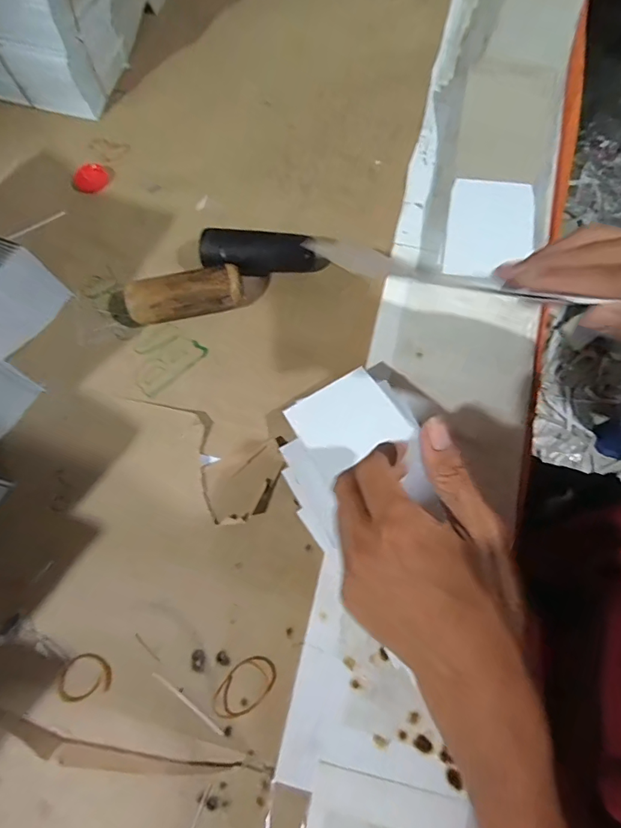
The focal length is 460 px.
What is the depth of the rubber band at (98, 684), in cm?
33.7
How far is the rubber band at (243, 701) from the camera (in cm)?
33.2
